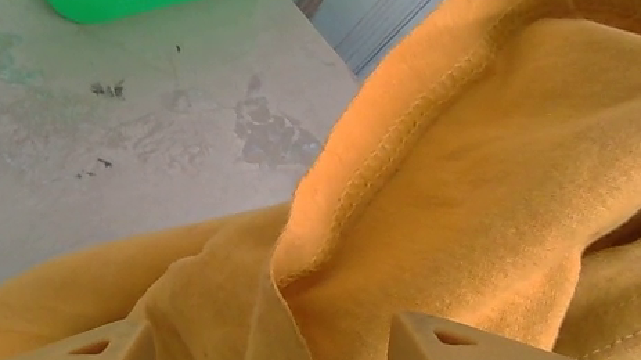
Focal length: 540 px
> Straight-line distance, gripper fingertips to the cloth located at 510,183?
Estimated at 0.055 meters.
